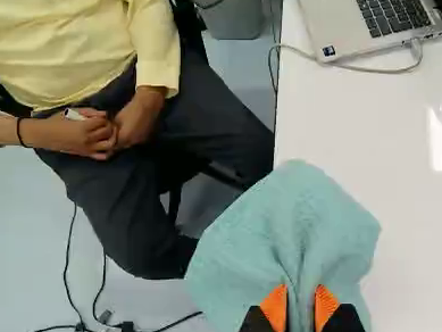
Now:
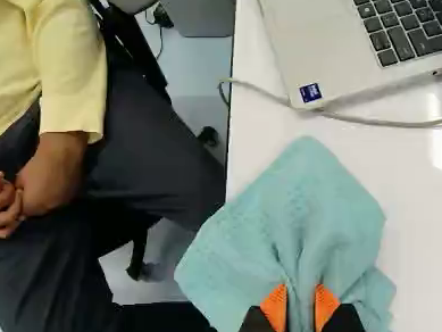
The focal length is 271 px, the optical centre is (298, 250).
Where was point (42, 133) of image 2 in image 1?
[138, 86]
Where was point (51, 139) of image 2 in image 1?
[144, 90]
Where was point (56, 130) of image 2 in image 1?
[147, 84]
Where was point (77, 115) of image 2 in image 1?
[162, 75]
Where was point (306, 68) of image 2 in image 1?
[326, 38]
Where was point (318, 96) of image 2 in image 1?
[333, 53]
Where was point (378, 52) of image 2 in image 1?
[370, 29]
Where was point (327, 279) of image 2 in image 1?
moved
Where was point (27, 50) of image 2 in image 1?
[127, 29]
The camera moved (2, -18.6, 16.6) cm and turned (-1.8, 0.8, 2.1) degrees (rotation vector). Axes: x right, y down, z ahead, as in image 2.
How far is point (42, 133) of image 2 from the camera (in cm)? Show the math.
Same point in image 1: (138, 86)
Lens distortion: too large to triangulate
Depth by eye: about 41.0 cm
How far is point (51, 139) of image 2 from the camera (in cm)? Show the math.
Same point in image 1: (144, 90)
Lens distortion: too large to triangulate
Depth by eye: about 41.2 cm
